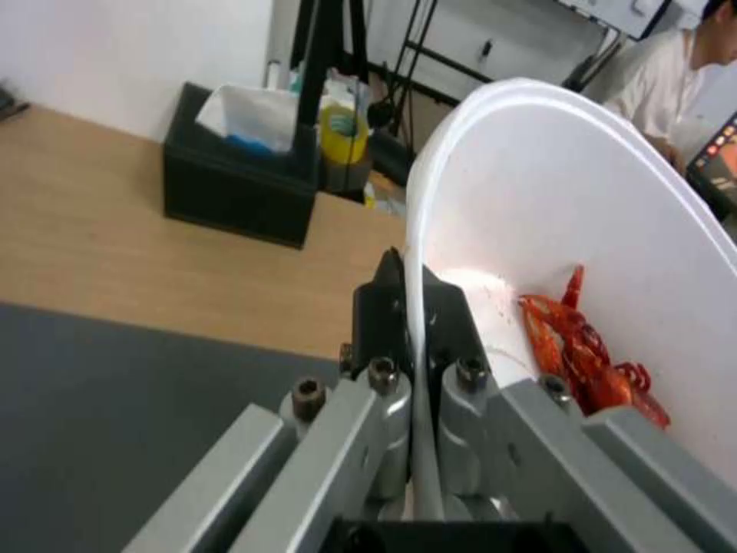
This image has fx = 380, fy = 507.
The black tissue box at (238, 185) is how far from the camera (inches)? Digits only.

19.9

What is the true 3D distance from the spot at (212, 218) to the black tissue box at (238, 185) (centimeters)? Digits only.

6.1

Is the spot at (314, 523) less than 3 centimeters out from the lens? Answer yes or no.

No

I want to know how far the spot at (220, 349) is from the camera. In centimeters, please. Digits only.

45.2

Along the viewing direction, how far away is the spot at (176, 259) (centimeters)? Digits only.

49.2

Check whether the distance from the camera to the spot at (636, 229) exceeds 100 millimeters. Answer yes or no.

Yes

